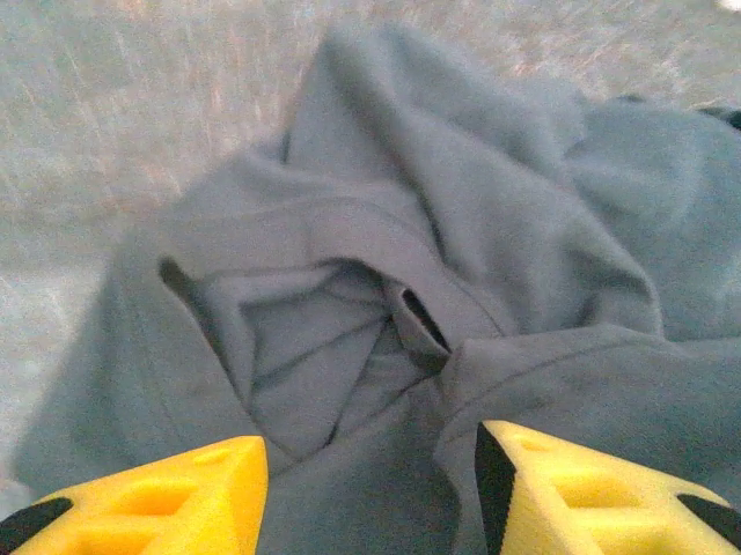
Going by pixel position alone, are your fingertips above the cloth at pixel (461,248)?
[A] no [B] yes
A
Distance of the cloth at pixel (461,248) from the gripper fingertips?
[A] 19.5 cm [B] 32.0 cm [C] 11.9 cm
C
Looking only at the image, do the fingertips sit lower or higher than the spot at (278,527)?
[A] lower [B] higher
B
